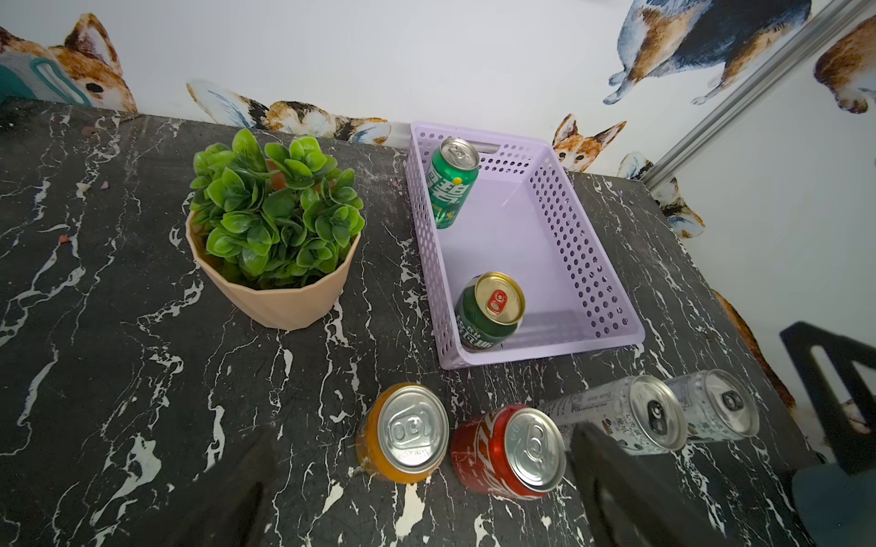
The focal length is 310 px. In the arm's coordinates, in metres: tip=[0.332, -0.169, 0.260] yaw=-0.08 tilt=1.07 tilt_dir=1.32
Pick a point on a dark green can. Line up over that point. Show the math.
Dark green can: pixel (491, 304)
Going straight down, the gripper lands at: (352, 468)
Offset right in the image ≈ 0.106 m
Offset up in the image ≈ 0.123 m
Image right, in the arm's axes = (cos(yaw), sin(yaw)) = (cos(-0.08), sin(-0.08)) = (0.997, -0.080)
Image up, in the arm's axes = (-sin(yaw), cos(yaw)) = (0.080, 0.997)
Move = offset right × image right + offset up × image up = 0.106 × (0.997, -0.080) + 0.123 × (0.080, 0.997) = (0.116, 0.114) m
New position = tip + move = (0.332, -0.169) + (0.116, 0.114) = (0.448, -0.055) m
Distance to move = √(0.116² + 0.114²) = 0.163 m
Already lined up (within 0.02 m)? 0.163 ≥ 0.02, so no
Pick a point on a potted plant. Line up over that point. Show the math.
Potted plant: pixel (275, 224)
Going straight down, the gripper lands at: (352, 468)
Offset right in the image ≈ -0.091 m
Offset up in the image ≈ 0.146 m
Image right, in the arm's axes = (cos(yaw), sin(yaw)) = (cos(-0.08), sin(-0.08)) = (0.997, -0.080)
Image up, in the arm's axes = (-sin(yaw), cos(yaw)) = (0.080, 0.997)
Move = offset right × image right + offset up × image up = -0.091 × (0.997, -0.080) + 0.146 × (0.080, 0.997) = (-0.079, 0.153) m
New position = tip + move = (0.332, -0.169) + (-0.079, 0.153) = (0.253, -0.016) m
Distance to move = √((-0.079)² + 0.153²) = 0.172 m
Already lined up (within 0.02 m)? 0.172 ≥ 0.02, so no
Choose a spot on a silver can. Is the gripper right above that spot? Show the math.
Silver can: pixel (713, 395)
Going straight down, the gripper lands at: (352, 468)
Offset right in the image ≈ 0.301 m
Offset up in the image ≈ 0.048 m
Image right, in the arm's axes = (cos(yaw), sin(yaw)) = (cos(-0.08), sin(-0.08)) = (0.997, -0.080)
Image up, in the arm's axes = (-sin(yaw), cos(yaw)) = (0.080, 0.997)
Move = offset right × image right + offset up × image up = 0.301 × (0.997, -0.080) + 0.048 × (0.080, 0.997) = (0.304, 0.024) m
New position = tip + move = (0.332, -0.169) + (0.304, 0.024) = (0.636, -0.145) m
Distance to move = √(0.304² + 0.024²) = 0.305 m
Lined up (within 0.02 m)? 0.305 ≥ 0.02, so no
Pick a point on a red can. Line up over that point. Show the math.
Red can: pixel (506, 447)
Going straight down, the gripper lands at: (352, 468)
Offset right in the image ≈ 0.107 m
Offset up in the image ≈ 0.010 m
Image right, in the arm's axes = (cos(yaw), sin(yaw)) = (cos(-0.08), sin(-0.08)) = (0.997, -0.080)
Image up, in the arm's axes = (-sin(yaw), cos(yaw)) = (0.080, 0.997)
Move = offset right × image right + offset up × image up = 0.107 × (0.997, -0.080) + 0.010 × (0.080, 0.997) = (0.107, 0.001) m
New position = tip + move = (0.332, -0.169) + (0.107, 0.001) = (0.439, -0.168) m
Distance to move = √(0.107² + 0.001²) = 0.107 m
Already lined up (within 0.02 m)? 0.107 ≥ 0.02, so no
